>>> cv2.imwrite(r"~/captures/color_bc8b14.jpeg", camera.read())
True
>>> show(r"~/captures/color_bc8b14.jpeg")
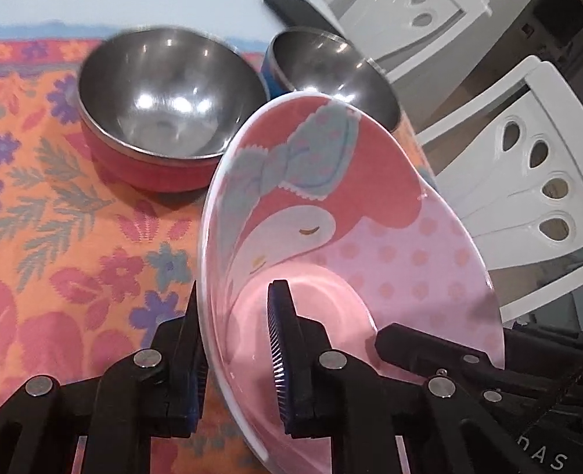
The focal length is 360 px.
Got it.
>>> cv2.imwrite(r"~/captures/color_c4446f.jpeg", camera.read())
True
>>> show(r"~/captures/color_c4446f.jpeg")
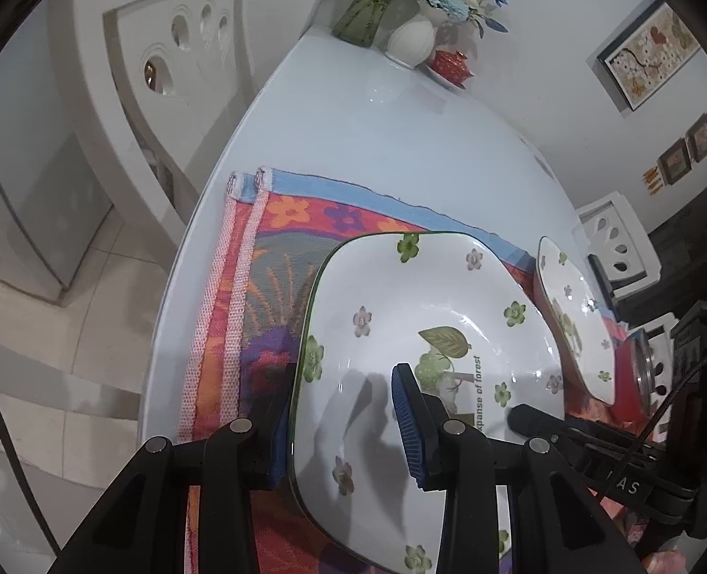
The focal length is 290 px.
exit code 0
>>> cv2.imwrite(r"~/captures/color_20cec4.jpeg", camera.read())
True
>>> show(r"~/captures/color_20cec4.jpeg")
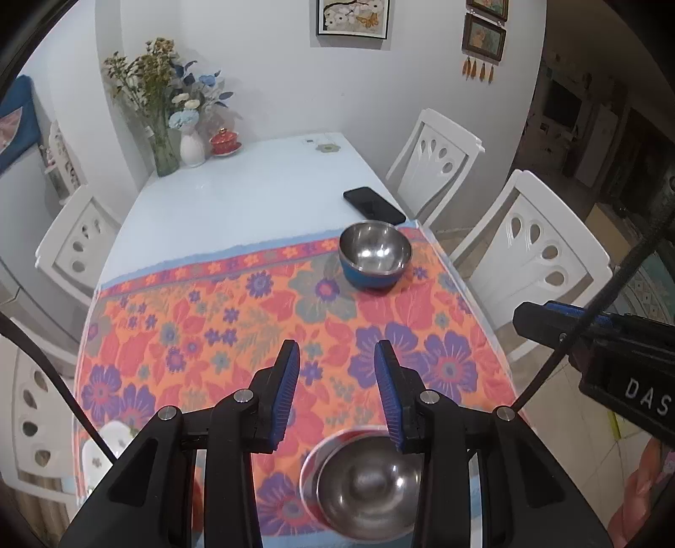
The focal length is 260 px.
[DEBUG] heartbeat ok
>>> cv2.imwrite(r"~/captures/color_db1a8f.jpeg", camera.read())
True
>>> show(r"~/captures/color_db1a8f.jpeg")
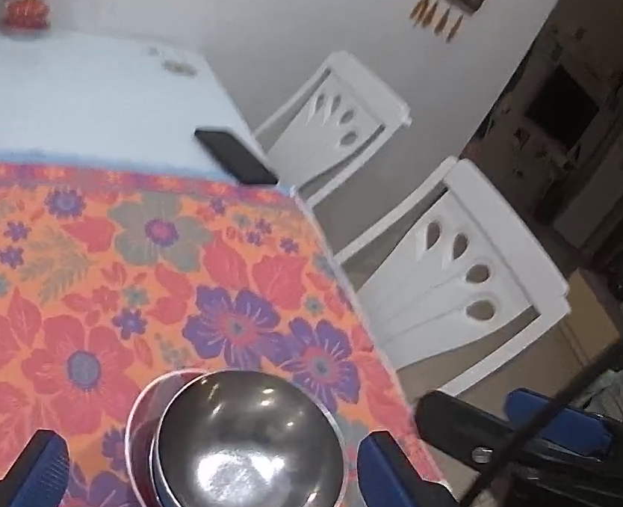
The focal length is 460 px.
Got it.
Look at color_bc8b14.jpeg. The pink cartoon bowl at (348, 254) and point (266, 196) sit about 6.6 centimeters from each other.
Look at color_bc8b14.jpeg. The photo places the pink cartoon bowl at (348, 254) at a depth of 17.7 centimeters.
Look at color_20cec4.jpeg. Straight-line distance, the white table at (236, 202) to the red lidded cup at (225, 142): 34.3 centimeters.
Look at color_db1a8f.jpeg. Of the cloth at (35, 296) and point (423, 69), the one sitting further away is point (423, 69).
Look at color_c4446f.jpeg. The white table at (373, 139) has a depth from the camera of 25.7 centimeters.
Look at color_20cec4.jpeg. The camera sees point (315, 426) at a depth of 29.1 centimeters.
